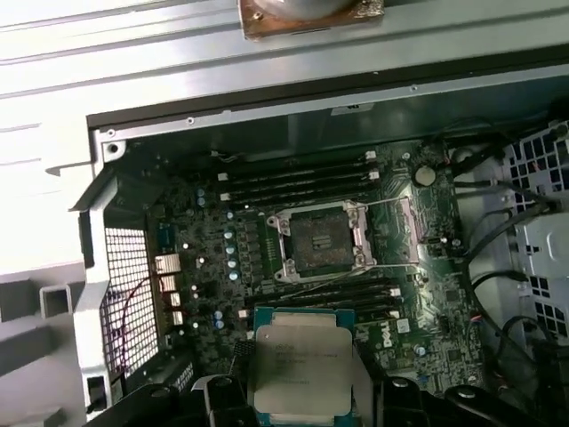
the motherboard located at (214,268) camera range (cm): 35.8
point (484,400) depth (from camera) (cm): 10.1
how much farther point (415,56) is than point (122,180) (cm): 14.7
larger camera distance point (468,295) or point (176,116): point (468,295)
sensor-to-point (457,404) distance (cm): 10.2
